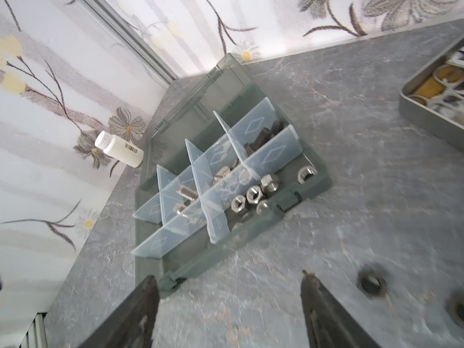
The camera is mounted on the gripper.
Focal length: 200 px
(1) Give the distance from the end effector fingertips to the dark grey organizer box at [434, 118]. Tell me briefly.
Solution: That's about 9.2 in.
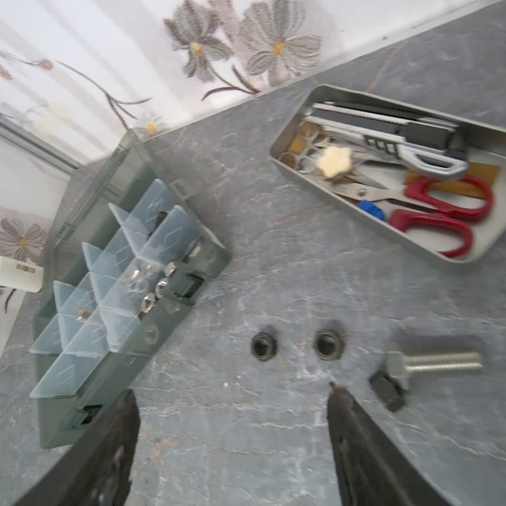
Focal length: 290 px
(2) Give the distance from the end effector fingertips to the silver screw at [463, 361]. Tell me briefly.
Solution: That's about 6.3 in.
